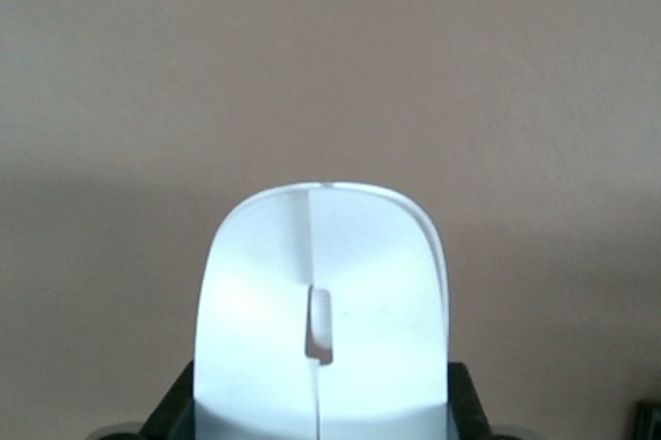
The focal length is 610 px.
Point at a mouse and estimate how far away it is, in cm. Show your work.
Pixel: (319, 376)
Edge pixels: (193, 367), (446, 367)
Apparent size = 446 - 193 = 253 px
Real size ~ 5.7 cm
Depth = focal length * real size / apparent size = 610 * 5.7 / 253 = 13.7 cm
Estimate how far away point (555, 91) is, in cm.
30.3
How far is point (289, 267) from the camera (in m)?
0.139
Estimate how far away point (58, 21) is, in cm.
29.8
